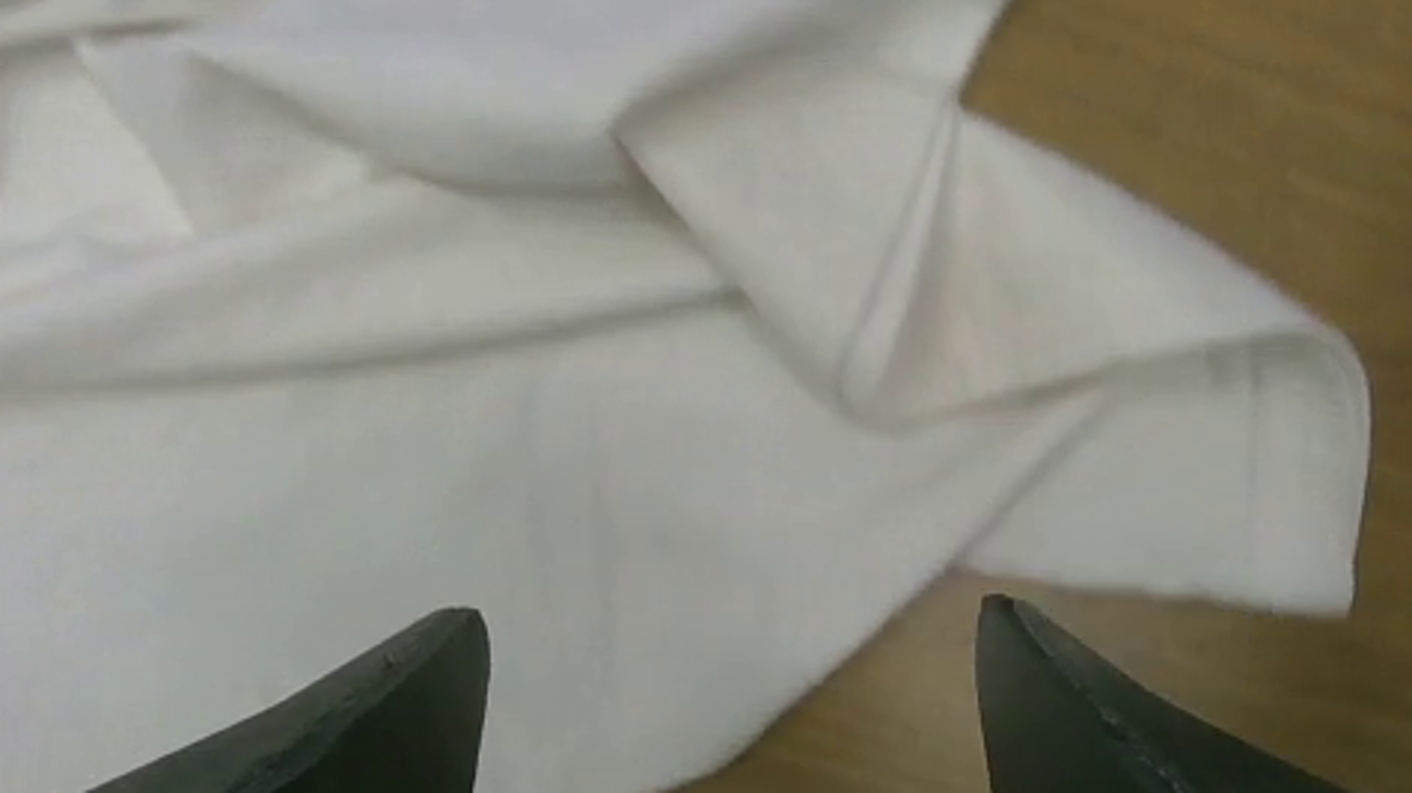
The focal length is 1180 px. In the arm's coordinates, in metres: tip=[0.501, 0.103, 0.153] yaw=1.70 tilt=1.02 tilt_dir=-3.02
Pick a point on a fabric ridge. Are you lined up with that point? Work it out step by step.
Fabric ridge: at (390, 188)
Where the gripper would land if it went straight down: (747, 640)
Gap right in the image ≈ -0.080 m
Gap up in the image ≈ 0.105 m
Image right, in the arm's axes = (cos(yaw), sin(yaw)) = (cos(1.70), sin(1.70)) = (-0.129, 0.992)
Image up, in the arm's axes = (-sin(yaw), cos(yaw)) = (-0.992, -0.129)
Move = gap right · image right + gap up · image up = -0.080 · (-0.129, 0.992) + 0.105 · (-0.992, -0.129) = (-0.094, -0.093) m
Goal = tip + move = (0.501, 0.103) + (-0.094, -0.093) = (0.407, 0.010) m
Length of the move = √((-0.094)² + (-0.093)²) = 0.132 m
Lined up (within 0.02 m)? 0.132 ≥ 0.02, so no
